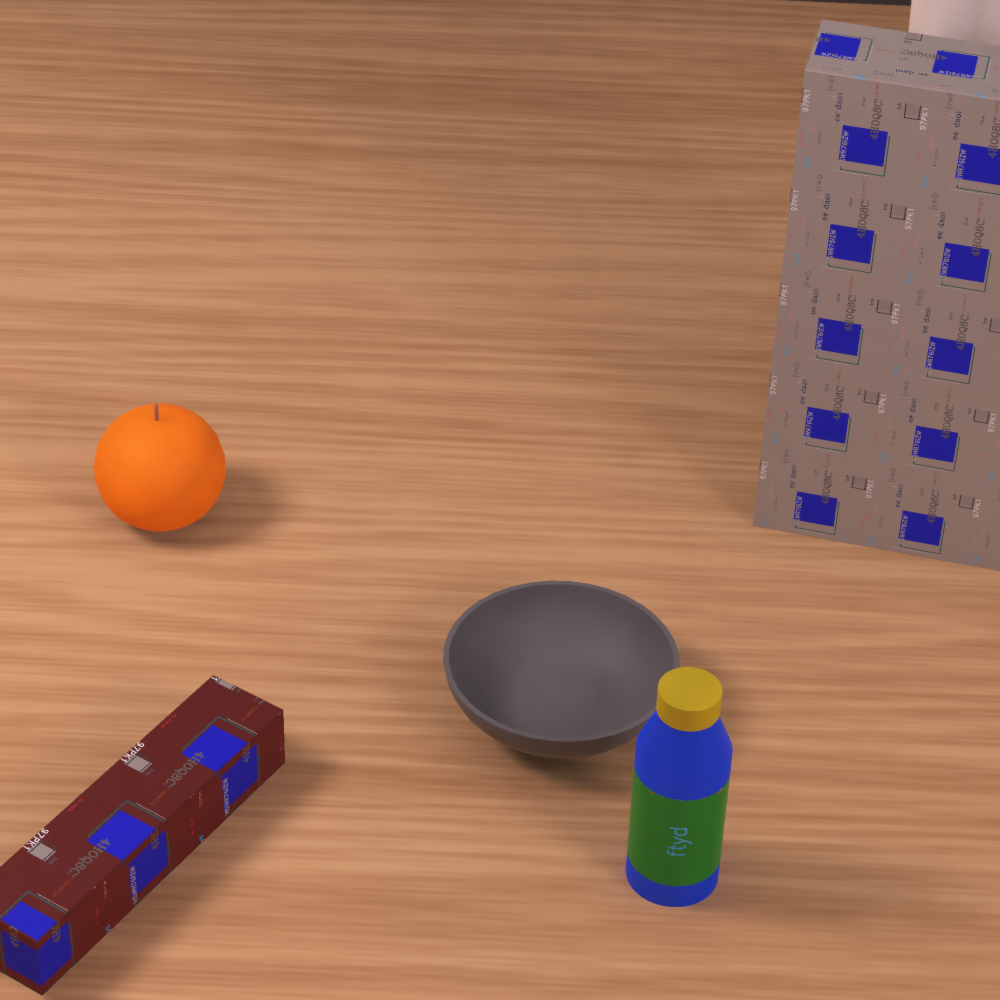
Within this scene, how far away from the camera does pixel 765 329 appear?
170.0 centimetres

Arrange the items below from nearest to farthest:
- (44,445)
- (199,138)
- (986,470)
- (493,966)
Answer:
(493,966)
(986,470)
(44,445)
(199,138)

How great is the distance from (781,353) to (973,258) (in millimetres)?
123

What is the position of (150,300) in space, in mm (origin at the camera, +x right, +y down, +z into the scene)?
(-219, -125, 1706)

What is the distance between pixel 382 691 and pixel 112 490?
7.68 inches

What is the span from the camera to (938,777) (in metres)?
1.398

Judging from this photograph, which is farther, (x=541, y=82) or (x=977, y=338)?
(x=541, y=82)

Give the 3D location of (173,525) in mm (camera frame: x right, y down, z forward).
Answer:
(-181, 14, 1510)

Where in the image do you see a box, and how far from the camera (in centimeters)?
[133, 829], 130.0 centimeters

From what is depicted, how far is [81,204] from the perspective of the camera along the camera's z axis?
178.8 cm

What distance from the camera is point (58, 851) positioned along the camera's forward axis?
4.225ft

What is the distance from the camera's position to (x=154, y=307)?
1.700 metres

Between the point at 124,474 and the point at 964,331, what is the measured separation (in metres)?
0.460

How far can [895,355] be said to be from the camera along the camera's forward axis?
1453 millimetres

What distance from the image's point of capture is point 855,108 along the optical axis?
1368mm

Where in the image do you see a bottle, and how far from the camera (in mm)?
[679,792], 1274 mm

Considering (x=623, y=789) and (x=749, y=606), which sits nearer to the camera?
(x=623, y=789)

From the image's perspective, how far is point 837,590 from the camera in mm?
1509

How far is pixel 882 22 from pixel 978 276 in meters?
0.641
